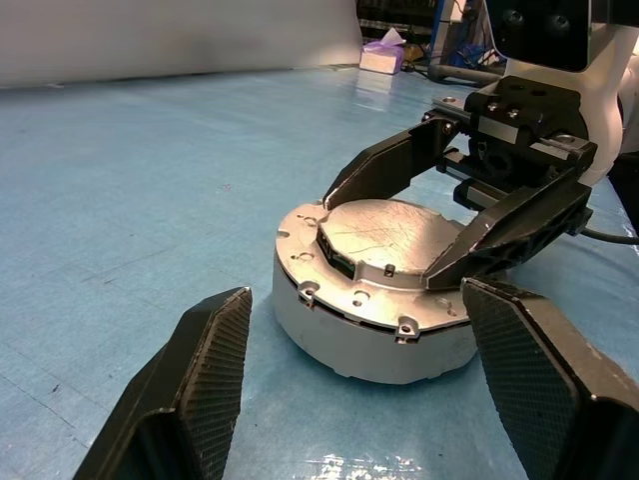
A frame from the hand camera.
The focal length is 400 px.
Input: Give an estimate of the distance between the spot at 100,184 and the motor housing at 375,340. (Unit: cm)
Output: 23.6 centimetres
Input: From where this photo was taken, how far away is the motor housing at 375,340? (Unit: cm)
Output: 12.7 centimetres
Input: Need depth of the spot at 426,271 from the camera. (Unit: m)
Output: 0.132 metres
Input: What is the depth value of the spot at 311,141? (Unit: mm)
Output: 423 millimetres
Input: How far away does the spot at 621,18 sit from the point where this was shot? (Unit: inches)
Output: 5.2 inches
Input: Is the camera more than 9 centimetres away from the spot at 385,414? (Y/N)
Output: Y
